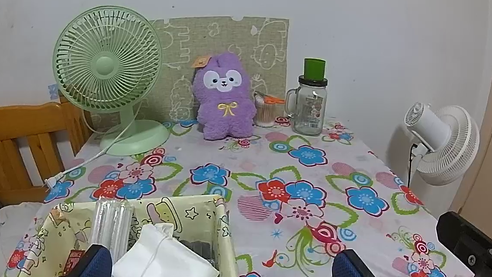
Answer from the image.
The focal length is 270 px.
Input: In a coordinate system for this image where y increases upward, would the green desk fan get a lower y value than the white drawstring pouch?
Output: no
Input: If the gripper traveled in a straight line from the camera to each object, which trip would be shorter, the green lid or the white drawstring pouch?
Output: the white drawstring pouch
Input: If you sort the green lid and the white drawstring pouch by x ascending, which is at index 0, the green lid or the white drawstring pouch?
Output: the white drawstring pouch
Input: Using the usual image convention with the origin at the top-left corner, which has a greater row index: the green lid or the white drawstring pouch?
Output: the white drawstring pouch
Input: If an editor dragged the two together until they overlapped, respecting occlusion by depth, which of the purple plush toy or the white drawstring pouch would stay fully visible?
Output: the white drawstring pouch
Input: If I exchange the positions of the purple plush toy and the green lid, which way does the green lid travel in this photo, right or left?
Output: left
